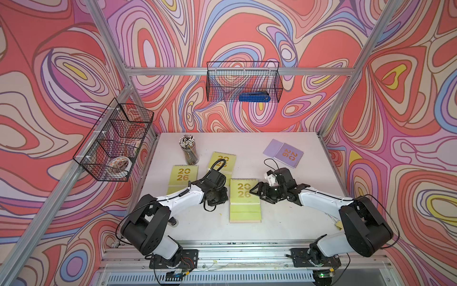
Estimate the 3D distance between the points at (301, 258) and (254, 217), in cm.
25.4
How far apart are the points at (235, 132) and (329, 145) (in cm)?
64.7
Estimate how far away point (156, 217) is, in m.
0.445
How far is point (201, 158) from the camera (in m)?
1.093
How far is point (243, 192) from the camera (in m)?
0.908
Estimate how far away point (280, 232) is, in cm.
84.3
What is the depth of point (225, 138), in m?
1.252
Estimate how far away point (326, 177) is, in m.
1.004
